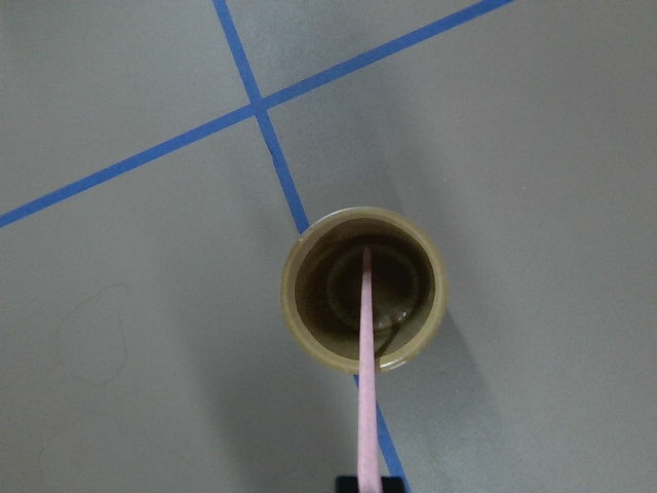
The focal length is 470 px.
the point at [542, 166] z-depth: 35 cm.
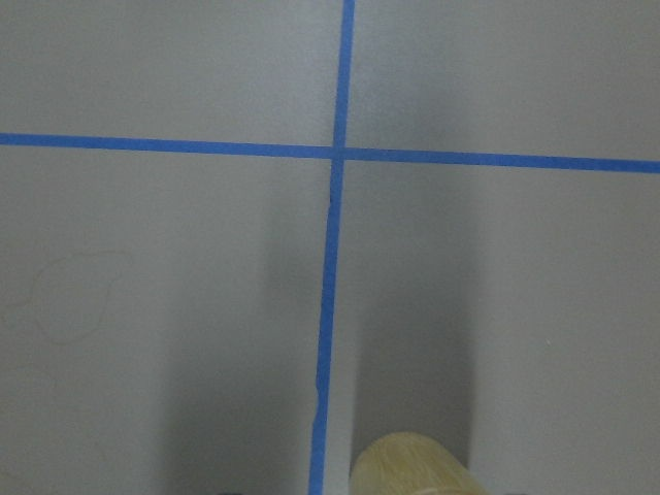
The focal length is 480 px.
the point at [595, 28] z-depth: 40 cm.
